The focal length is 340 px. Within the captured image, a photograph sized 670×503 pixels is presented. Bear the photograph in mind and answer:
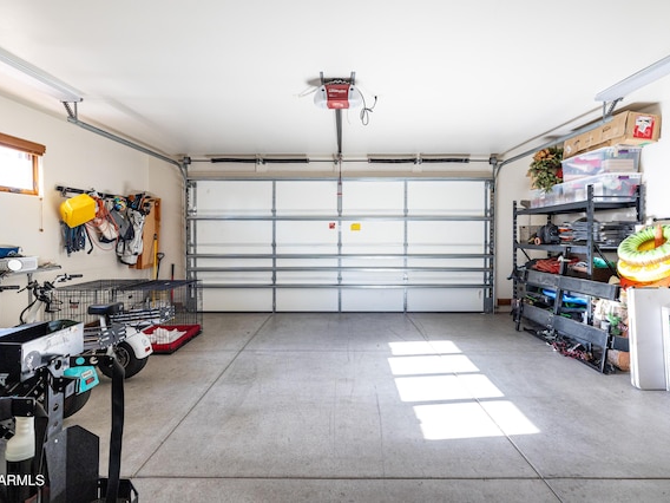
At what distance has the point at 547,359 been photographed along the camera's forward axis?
3683mm

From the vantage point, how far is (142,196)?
18.1 feet

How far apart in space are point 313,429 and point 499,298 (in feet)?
16.1

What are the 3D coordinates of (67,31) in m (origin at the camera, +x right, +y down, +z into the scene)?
(-1.91, -1.57, 2.46)

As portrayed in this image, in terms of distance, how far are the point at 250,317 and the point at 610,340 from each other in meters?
4.87

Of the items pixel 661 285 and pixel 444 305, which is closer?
pixel 661 285

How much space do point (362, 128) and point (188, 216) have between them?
3495mm

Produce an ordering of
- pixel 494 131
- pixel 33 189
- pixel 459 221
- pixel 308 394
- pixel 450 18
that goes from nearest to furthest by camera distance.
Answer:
1. pixel 450 18
2. pixel 308 394
3. pixel 33 189
4. pixel 494 131
5. pixel 459 221

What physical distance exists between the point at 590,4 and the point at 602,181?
233 centimetres

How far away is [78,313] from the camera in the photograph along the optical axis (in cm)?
428

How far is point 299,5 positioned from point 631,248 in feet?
12.4

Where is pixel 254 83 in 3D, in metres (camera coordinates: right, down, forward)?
(-0.77, -1.60, 3.27)

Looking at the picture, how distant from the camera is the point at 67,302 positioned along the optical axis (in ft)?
13.8

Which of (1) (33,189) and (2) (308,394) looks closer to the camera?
(2) (308,394)

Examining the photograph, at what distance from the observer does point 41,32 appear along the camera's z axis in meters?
2.47

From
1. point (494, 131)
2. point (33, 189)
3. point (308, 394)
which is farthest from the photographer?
point (494, 131)

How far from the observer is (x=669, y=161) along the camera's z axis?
3498 mm

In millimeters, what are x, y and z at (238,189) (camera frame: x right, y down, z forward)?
(-1707, -1100, 6102)

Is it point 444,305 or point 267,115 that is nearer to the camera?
point 267,115

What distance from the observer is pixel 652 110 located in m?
3.72

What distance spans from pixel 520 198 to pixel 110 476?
6499mm

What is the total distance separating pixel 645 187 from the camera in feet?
12.2

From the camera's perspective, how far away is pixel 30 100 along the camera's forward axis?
376 cm
